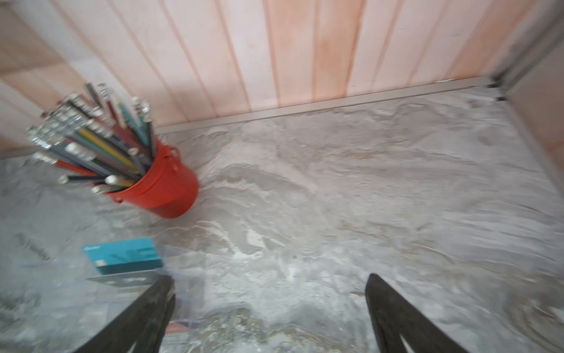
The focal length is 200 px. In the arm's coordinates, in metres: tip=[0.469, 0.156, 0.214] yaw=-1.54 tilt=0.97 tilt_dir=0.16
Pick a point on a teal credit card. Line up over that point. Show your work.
Teal credit card: at (132, 255)
Where the gripper would land: (294, 285)
Offset right in the picture ≈ -0.174 m
Offset up in the picture ≈ 0.030 m
Picture right, in the arm's axes = (cos(yaw), sin(yaw)) = (cos(-1.54), sin(-1.54)) = (0.031, -1.000)
Picture up, in the arm's axes = (-sin(yaw), cos(yaw)) = (1.000, 0.031)
Move = offset right · picture right + offset up · picture up = -0.174 · (0.031, -1.000) + 0.030 · (1.000, 0.031) = (0.025, 0.175) m
Target = tip + move = (0.469, 0.156) + (0.025, 0.175) = (0.494, 0.331) m
Length of the move = √(0.025² + 0.175²) = 0.177 m
Already lined up (within 0.02 m)? 0.177 ≥ 0.02, so no
